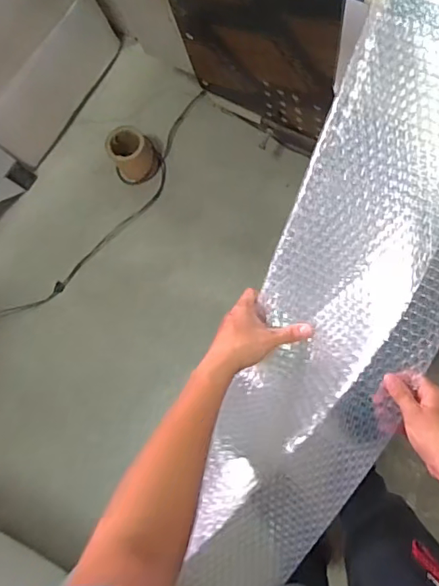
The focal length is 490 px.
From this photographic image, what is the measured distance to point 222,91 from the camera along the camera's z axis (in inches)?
45.59

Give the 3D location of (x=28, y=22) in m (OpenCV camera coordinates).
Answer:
(-0.420, -0.628, 1.157)

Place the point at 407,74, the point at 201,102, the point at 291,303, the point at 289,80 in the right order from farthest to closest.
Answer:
1. the point at 201,102
2. the point at 289,80
3. the point at 291,303
4. the point at 407,74

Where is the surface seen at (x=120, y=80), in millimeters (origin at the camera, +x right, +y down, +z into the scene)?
(-279, -645, 1473)

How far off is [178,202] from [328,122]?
81.7 centimetres

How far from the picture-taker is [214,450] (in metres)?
0.573

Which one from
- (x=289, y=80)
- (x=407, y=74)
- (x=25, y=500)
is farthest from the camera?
(x=25, y=500)

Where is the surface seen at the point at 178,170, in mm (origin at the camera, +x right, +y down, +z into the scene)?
(-95, -334, 1299)

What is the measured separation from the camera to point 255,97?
3.558 feet

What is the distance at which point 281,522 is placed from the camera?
0.701 meters

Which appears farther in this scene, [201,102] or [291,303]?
[201,102]

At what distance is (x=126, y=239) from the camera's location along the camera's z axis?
133.1 cm

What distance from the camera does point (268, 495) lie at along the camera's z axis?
696 mm

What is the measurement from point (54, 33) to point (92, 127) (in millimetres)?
276

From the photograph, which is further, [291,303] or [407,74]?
[291,303]

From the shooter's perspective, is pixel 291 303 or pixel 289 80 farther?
pixel 289 80

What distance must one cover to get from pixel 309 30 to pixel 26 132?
0.848 meters

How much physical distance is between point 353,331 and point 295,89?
653 millimetres

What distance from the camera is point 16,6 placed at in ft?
3.627

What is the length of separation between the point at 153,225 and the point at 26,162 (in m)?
0.385

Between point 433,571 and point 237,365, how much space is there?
12.71 inches

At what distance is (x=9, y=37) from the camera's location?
3.736 ft

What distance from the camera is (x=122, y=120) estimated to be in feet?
4.985
